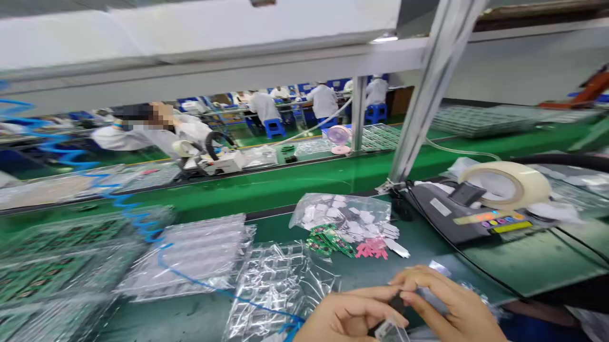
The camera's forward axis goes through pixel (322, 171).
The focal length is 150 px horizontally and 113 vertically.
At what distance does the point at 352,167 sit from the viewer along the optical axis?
2.956ft

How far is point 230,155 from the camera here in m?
0.751

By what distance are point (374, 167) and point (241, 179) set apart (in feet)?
2.566

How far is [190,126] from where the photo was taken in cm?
96.6

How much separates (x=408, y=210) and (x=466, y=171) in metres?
0.212

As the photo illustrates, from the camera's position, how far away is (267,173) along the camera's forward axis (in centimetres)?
86.6

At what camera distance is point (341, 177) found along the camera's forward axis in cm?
94.8

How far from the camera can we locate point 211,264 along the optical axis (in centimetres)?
34.5

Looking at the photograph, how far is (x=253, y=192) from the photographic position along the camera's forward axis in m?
0.899

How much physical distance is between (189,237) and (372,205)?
0.537m

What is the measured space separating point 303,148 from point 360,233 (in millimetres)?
742

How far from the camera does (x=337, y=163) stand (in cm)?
87.1

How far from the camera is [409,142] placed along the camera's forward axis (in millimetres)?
384

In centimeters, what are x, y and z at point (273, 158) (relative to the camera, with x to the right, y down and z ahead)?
(-28.3, -9.9, 86.6)

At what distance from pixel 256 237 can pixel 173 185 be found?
565 millimetres

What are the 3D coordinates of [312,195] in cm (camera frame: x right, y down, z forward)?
(-3.9, 11.6, 54.2)

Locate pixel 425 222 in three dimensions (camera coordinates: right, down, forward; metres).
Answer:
(0.302, 0.202, 0.444)
